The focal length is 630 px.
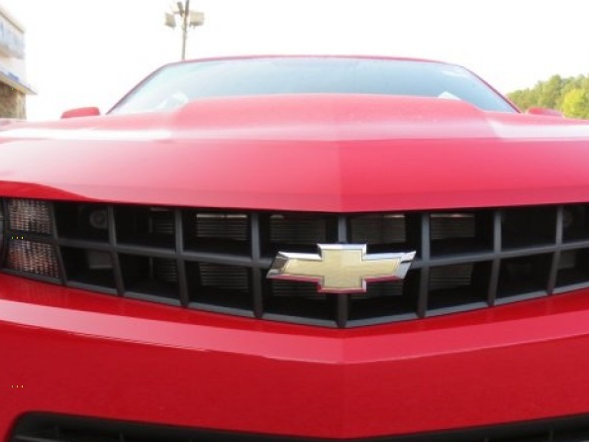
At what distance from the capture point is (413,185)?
107 cm

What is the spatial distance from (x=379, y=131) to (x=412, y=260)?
0.96ft

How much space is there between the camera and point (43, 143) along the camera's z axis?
4.08 ft

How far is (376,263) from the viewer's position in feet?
3.40

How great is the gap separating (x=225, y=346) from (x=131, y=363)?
0.16 meters

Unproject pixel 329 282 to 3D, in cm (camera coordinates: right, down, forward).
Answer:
(6, 10, 104)

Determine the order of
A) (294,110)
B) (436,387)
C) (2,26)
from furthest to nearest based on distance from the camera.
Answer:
(2,26)
(294,110)
(436,387)

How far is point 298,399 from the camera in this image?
39.9 inches

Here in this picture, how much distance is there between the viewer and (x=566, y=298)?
114 cm

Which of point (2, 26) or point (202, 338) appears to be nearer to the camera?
point (202, 338)

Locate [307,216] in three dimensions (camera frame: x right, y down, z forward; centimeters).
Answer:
(2, -1, 112)

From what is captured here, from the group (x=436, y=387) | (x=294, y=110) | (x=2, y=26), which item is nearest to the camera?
(x=436, y=387)

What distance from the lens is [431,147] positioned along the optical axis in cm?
115

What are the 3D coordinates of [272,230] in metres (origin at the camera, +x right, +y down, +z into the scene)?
(-0.04, 0.02, 1.13)

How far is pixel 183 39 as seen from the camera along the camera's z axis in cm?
1688

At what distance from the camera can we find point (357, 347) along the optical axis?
3.35ft

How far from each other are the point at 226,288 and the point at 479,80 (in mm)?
1836

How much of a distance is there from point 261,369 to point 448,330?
0.33m

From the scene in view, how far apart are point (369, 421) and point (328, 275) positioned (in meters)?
0.26

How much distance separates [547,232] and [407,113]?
0.42 metres

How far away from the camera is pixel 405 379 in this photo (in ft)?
3.34
